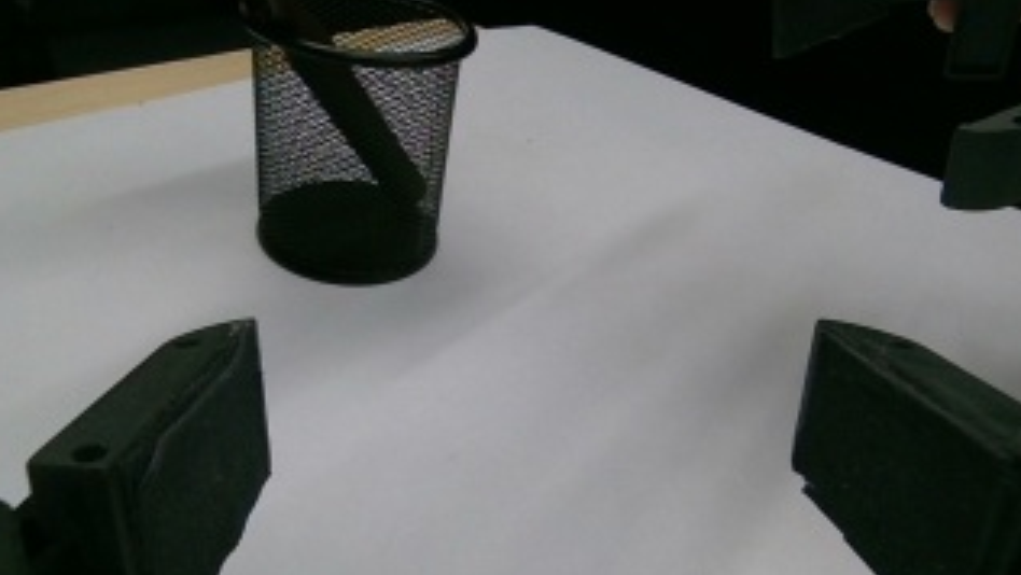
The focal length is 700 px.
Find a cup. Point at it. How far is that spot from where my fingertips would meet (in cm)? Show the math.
Where the fingertips would meet: pixel (549, 370), depth ≈ 11.2 cm
Cup: pixel (357, 75), depth ≈ 24.4 cm
Forward = object depth − fingertip depth = 24.4 − 11.2 = 13.2 cm
Right of the fingertips ≈ -5.5 cm
Down from the fingertips ≈ -10.1 cm
Total distance = √(forward² + right² + down²) = √(13.2² + (-5.5)² + (-10.1)²) = 17.5 cm
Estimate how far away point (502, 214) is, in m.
0.38
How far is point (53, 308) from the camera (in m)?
0.26
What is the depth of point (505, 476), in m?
0.24
